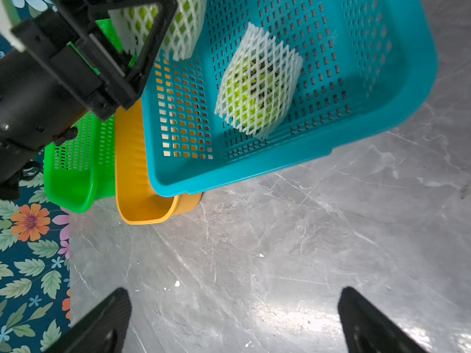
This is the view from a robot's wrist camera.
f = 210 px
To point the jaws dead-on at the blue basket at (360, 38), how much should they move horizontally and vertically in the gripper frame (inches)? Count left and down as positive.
[-4.7, -4.3]

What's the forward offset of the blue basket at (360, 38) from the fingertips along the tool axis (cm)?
16.4

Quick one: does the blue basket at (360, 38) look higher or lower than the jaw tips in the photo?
higher

